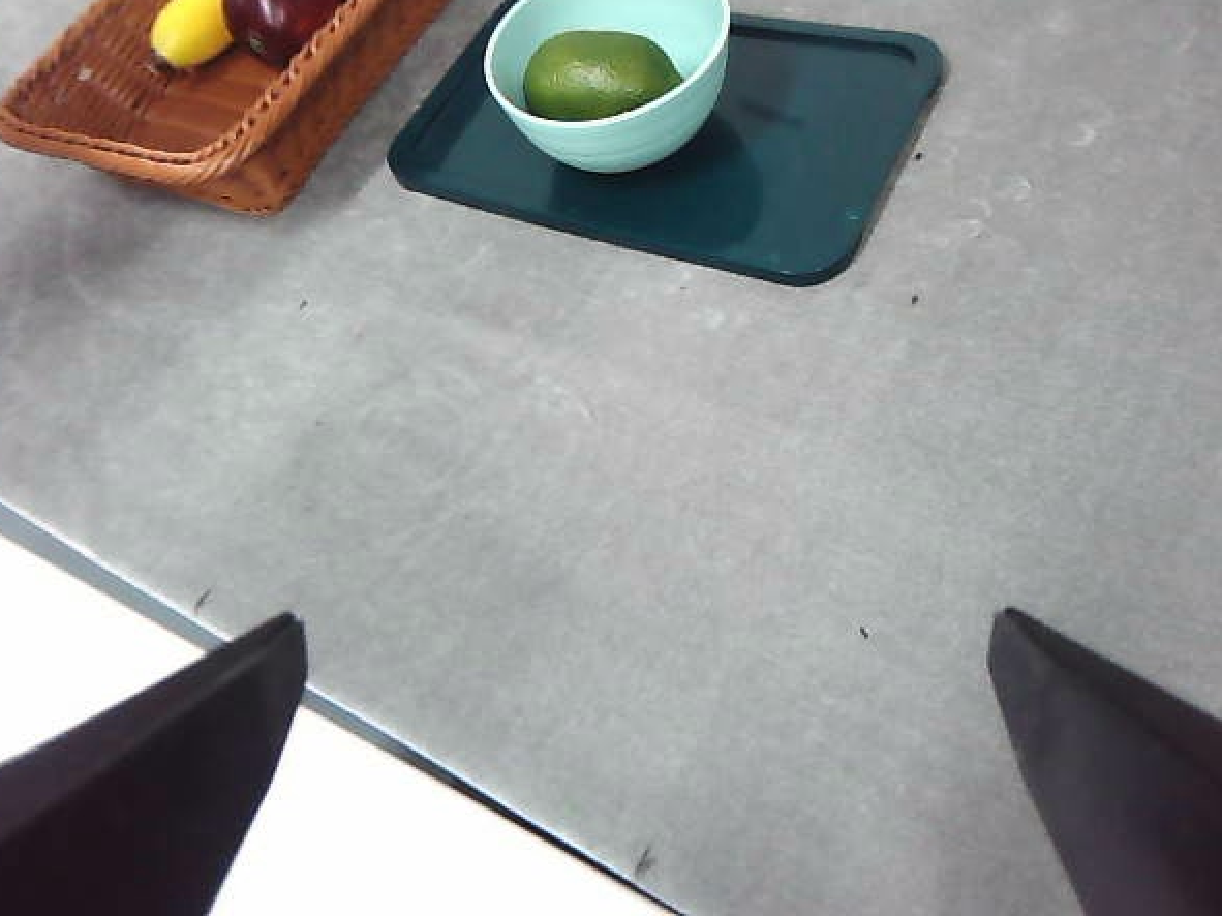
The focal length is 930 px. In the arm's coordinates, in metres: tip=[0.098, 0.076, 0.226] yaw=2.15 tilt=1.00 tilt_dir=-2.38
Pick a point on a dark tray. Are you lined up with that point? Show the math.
Dark tray: pixel (838, 154)
Going straight down, the gripper lands at: (827, 887)
Error right in the image ≈ 0.040 m
Error up in the image ≈ 0.315 m
Image right, in the arm's axes = (cos(yaw), sin(yaw)) = (cos(2.15), sin(2.15)) = (-0.547, 0.837)
Image up, in the arm's axes = (-sin(yaw), cos(yaw)) = (-0.837, -0.547)
Move = error right * image right + error up * image up = 0.040 * (-0.547, 0.837) + 0.315 * (-0.837, -0.547) = (-0.286, -0.139) m
New position = tip + move = (0.098, 0.076) + (-0.286, -0.139) = (-0.188, -0.063) m
Distance to move = sqrt((-0.286)^2 + (-0.139)^2) = 0.318 m
Lined up (within 0.02 m)? 0.318 >= 0.02, so no
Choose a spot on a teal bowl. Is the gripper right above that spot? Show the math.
Teal bowl: pixel (652, 137)
Going straight down, the gripper lands at: (827, 887)
Error right in the image ≈ -0.043 m
Error up in the image ≈ 0.305 m
Image right, in the arm's axes = (cos(yaw), sin(yaw)) = (cos(2.15), sin(2.15)) = (-0.547, 0.837)
Image up, in the arm's axes = (-sin(yaw), cos(yaw)) = (-0.837, -0.547)
Move = error right * image right + error up * image up = -0.043 * (-0.547, 0.837) + 0.305 * (-0.837, -0.547) = (-0.232, -0.203) m
New position = tip + move = (0.098, 0.076) + (-0.232, -0.203) = (-0.134, -0.127) m
Distance to move = sqrt((-0.232)^2 + (-0.203)^2) = 0.308 m
Lined up (within 0.02 m)? 0.308 >= 0.02, so no
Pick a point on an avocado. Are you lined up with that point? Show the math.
Avocado: pixel (604, 75)
Going straight down, the gripper lands at: (827, 887)
Error right in the image ≈ -0.062 m
Error up in the image ≈ 0.339 m
Image right, in the arm's axes = (cos(yaw), sin(yaw)) = (cos(2.15), sin(2.15)) = (-0.547, 0.837)
Image up, in the arm's axes = (-sin(yaw), cos(yaw)) = (-0.837, -0.547)
Move = error right * image right + error up * image up = -0.062 * (-0.547, 0.837) + 0.339 * (-0.837, -0.547) = (-0.250, -0.237) m
New position = tip + move = (0.098, 0.076) + (-0.250, -0.237) = (-0.152, -0.161) m
Distance to move = sqrt((-0.250)^2 + (-0.237)^2) = 0.344 m
Lined up (within 0.02 m)? 0.344 >= 0.02, so no
